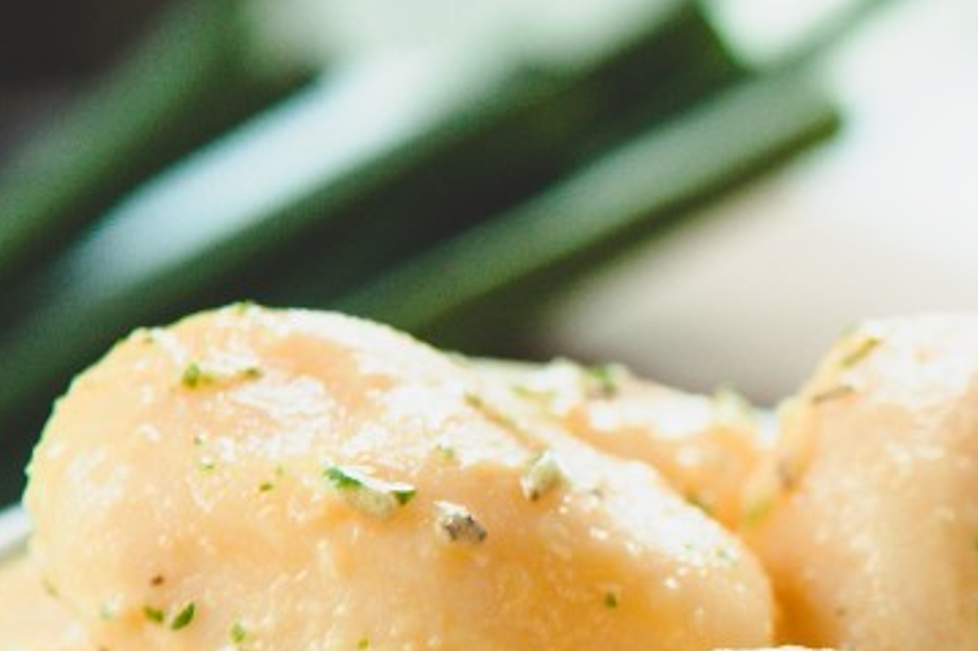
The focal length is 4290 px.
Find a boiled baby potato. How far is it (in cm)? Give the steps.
Position in the image: (366, 535)
Edges: (34, 458), (764, 633)
Apparent span = √((764 - 34)² + (633 - 458)²) = 751 px
Real span ≈ 5.5 cm
Distance from the camera = focal length · real span / apparent span = 4290 · 5.5 / 751 = 31.4 cm
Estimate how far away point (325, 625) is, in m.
0.309
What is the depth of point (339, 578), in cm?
30.8
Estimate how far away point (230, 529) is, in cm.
31.2
